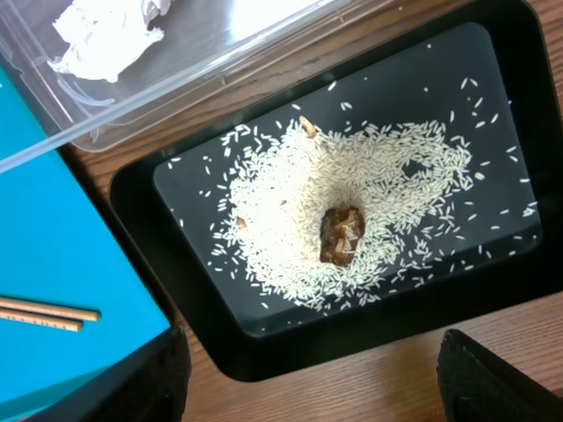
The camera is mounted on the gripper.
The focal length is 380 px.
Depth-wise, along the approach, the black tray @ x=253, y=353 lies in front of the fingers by seventeen centimetres.
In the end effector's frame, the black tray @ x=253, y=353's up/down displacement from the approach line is seventeen centimetres down.
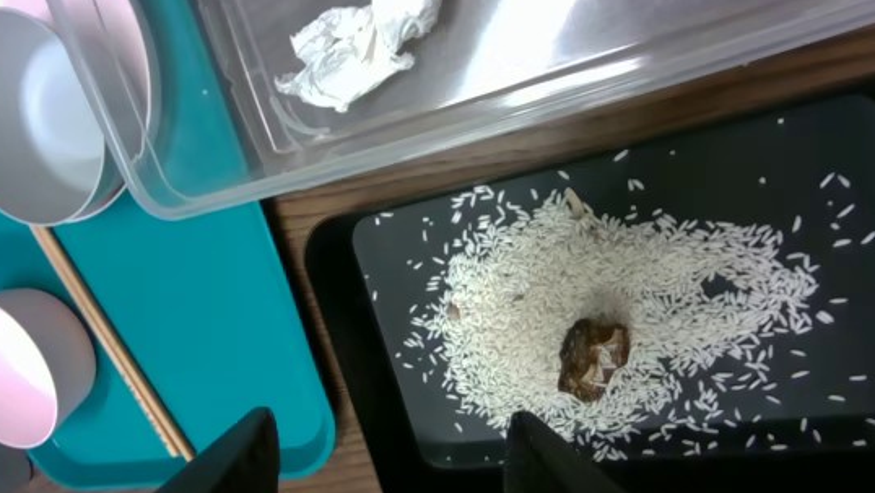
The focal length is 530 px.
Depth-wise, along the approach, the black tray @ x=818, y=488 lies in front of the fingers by eleven centimetres.
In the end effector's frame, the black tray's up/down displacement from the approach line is fourteen centimetres down.
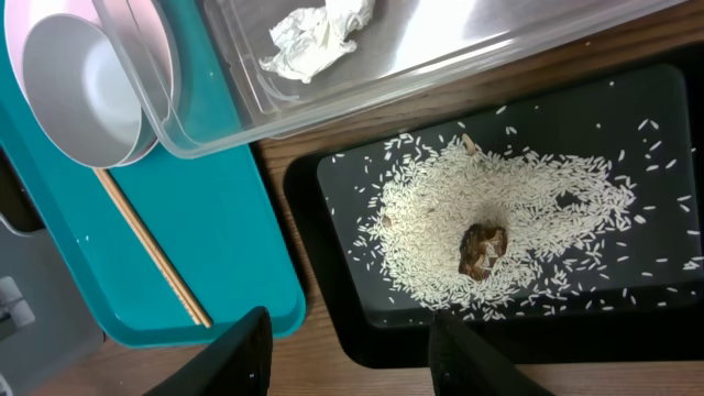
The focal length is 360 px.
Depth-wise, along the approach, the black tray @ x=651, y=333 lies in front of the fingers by eleven centimetres.
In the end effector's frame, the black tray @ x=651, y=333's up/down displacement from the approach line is twelve centimetres down.
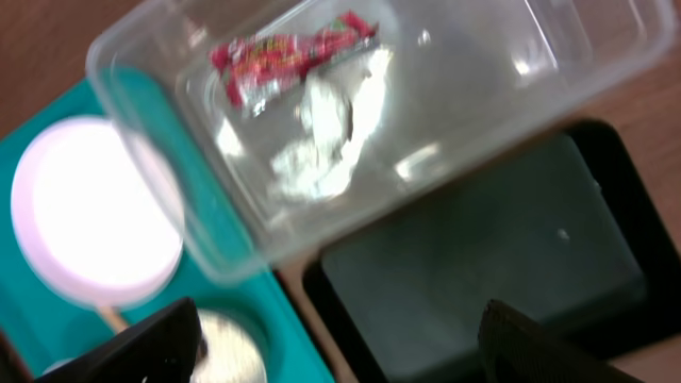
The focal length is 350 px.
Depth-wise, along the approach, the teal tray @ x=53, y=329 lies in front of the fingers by twenty-one centimetres.
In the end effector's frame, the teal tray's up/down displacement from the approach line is twenty-three centimetres down.
